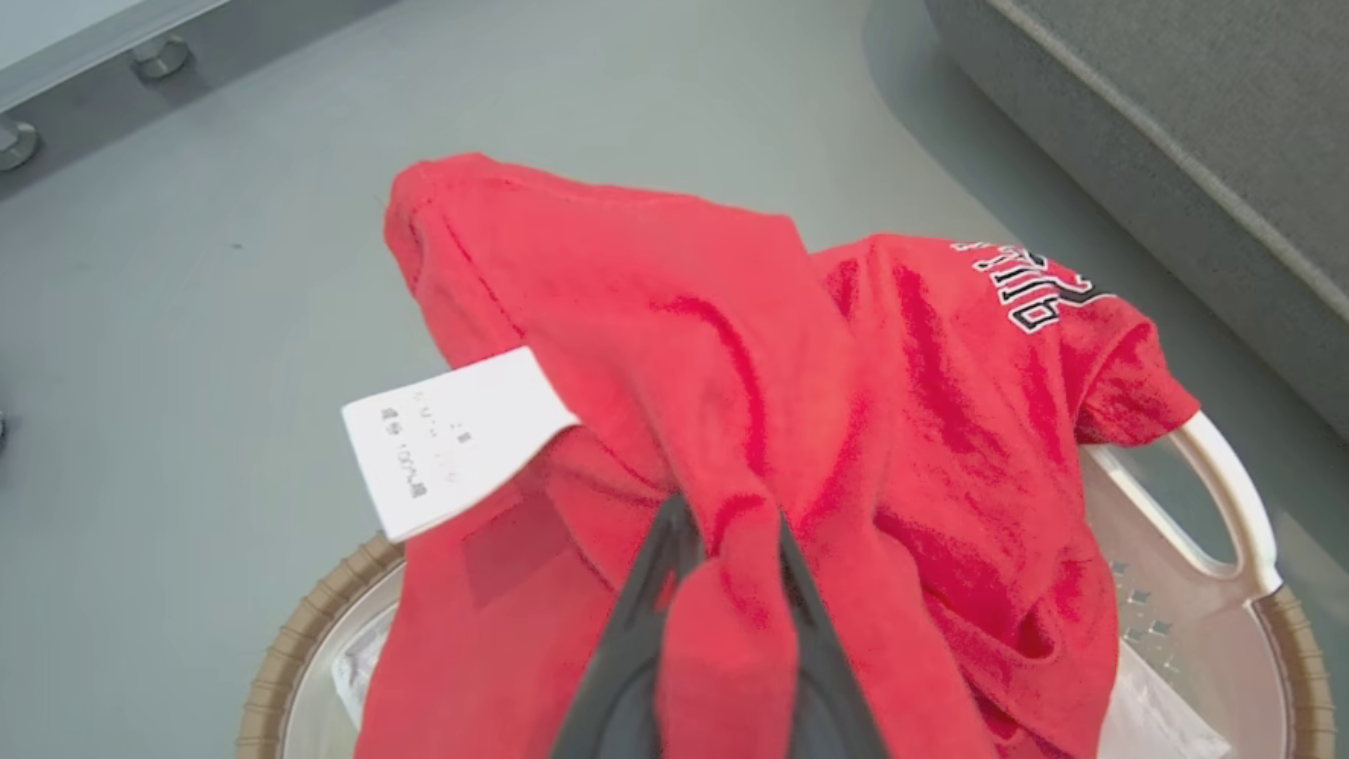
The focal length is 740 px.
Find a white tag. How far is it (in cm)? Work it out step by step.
Pixel: (450, 432)
Endpoints: (364, 477), (558, 397)
Span in the image = sqrt((558 - 364)^2 + (477 - 397)^2) = 210 px
Actual span: about 3.2 cm
Depth = focal length * actual span / span in the image = 740 * 3.2 / 210 = 11.3 cm
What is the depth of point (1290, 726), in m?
0.223
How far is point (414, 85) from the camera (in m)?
0.480
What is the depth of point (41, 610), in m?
0.361
